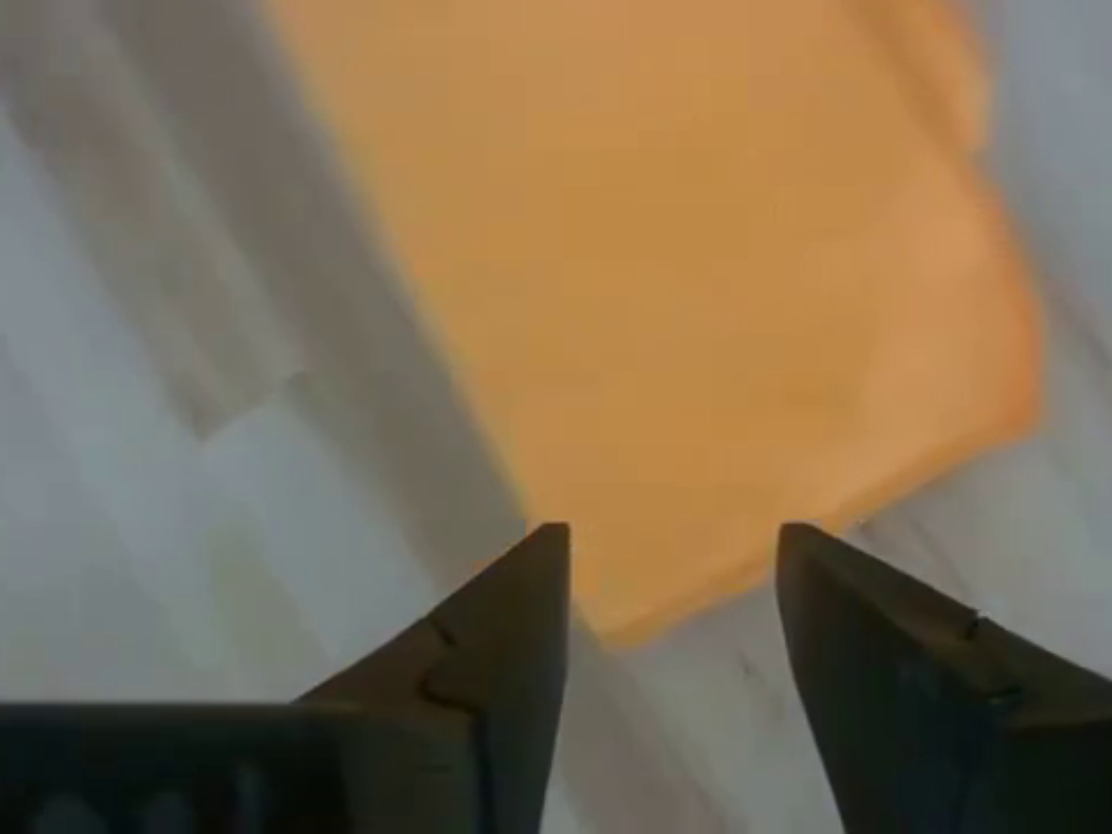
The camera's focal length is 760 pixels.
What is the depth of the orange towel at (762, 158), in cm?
20.1
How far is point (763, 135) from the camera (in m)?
0.198
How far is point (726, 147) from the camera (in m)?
0.200
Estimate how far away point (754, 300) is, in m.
0.200
